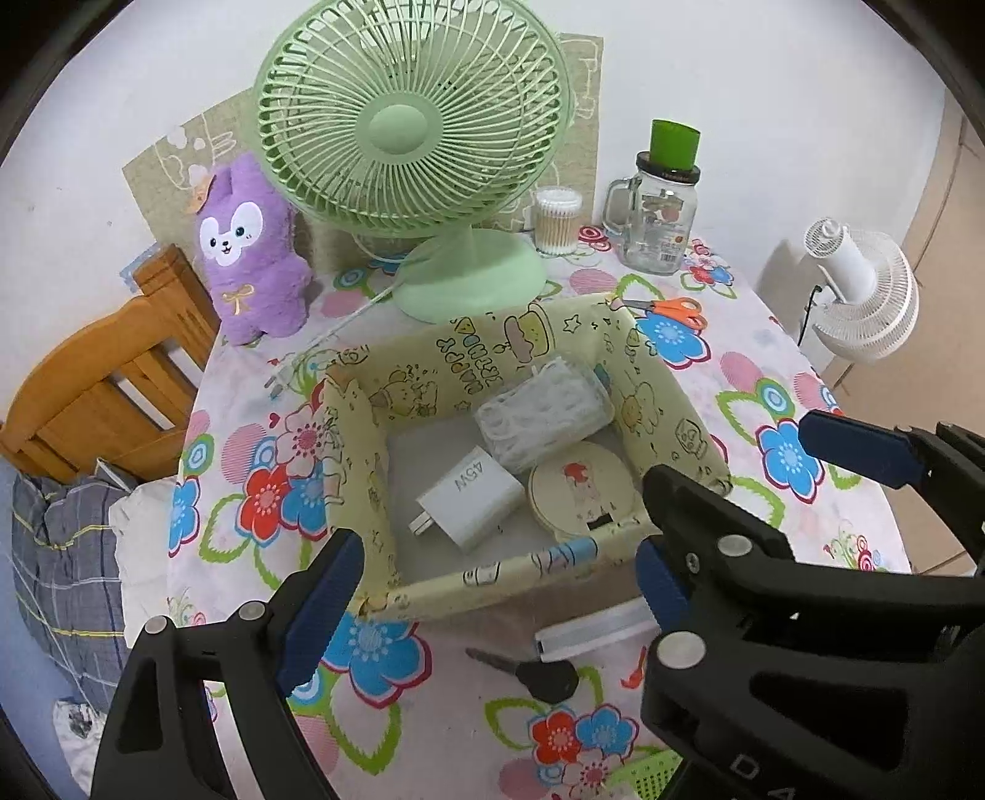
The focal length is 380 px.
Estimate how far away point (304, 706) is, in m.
0.188
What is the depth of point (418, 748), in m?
0.176
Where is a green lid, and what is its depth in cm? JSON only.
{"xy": [671, 140], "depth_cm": 26.2}
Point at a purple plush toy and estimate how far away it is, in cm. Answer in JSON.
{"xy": [258, 279], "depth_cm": 32.0}
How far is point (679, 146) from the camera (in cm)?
26.6
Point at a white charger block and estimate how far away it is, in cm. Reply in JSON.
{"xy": [477, 493], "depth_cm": 23.4}
